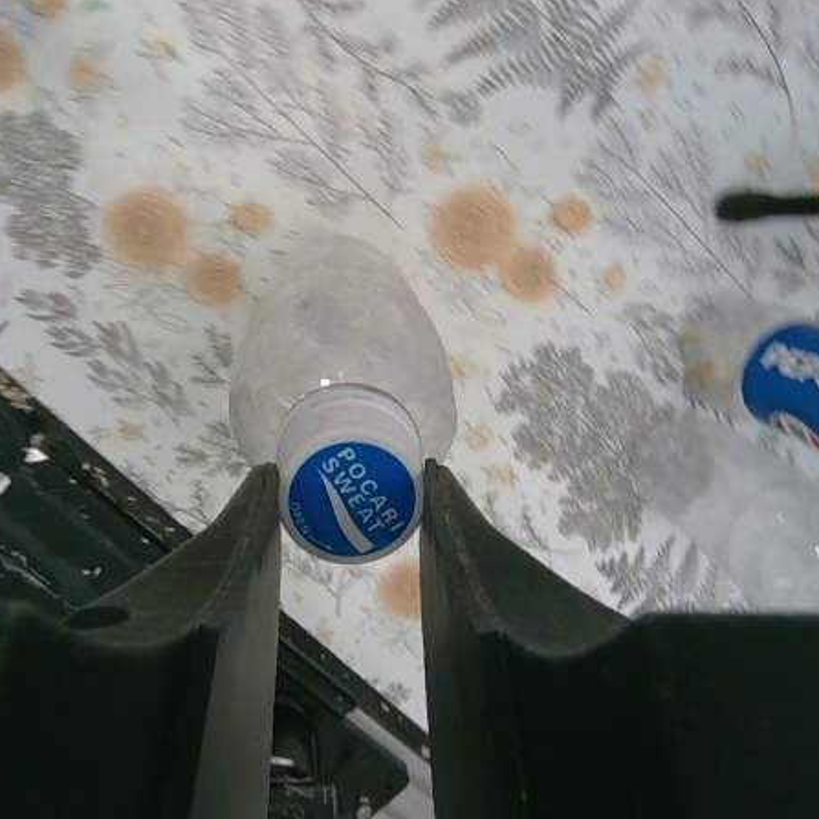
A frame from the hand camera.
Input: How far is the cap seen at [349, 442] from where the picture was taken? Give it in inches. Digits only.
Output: 5.3
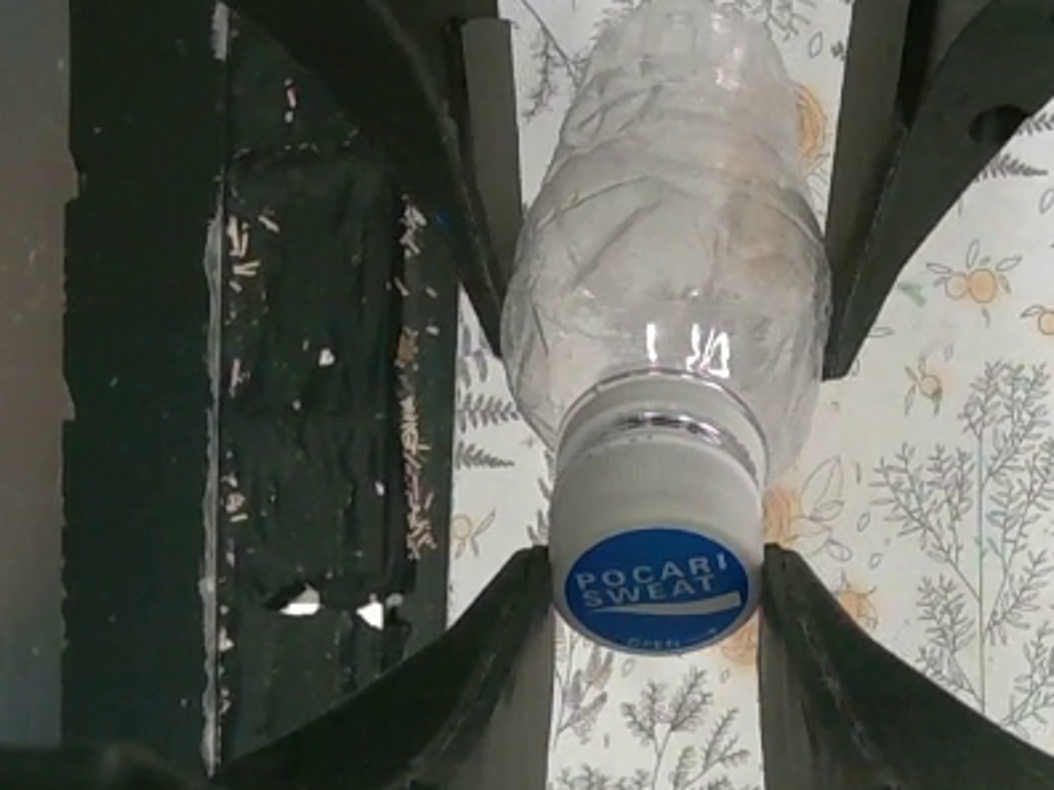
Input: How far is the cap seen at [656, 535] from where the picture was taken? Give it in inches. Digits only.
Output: 5.2
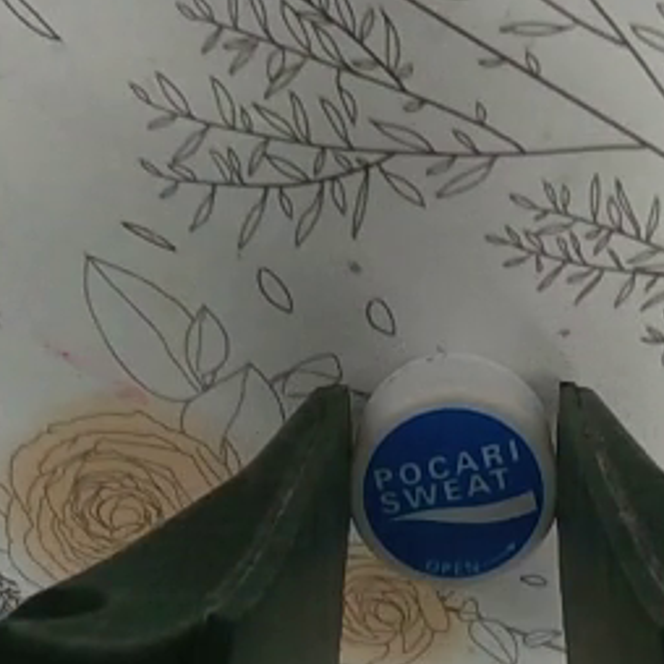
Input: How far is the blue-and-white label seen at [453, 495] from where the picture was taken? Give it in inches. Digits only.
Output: 5.4
